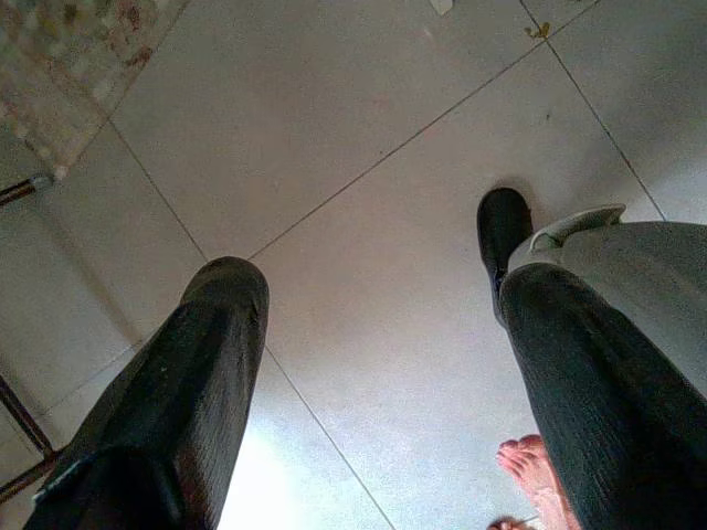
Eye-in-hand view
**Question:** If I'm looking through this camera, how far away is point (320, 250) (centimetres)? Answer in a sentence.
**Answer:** Along the camera's viewing axis, point (320, 250) is 66.8 cm out.

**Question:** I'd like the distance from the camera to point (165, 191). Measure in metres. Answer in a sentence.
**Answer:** In camera coordinates, point (165, 191) has a depth of 0.699 m.

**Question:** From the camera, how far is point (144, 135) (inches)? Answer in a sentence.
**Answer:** From where the picture was taken, point (144, 135) is about 27.1 in away.

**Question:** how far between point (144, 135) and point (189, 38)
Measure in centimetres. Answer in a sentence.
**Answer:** The segment joining point (144, 135) and point (189, 38) has a length of 16.0 cm.

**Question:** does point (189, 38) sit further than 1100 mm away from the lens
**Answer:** nope

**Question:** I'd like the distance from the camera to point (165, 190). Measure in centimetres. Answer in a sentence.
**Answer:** Along the camera's viewing axis, point (165, 190) is 69.9 cm out.

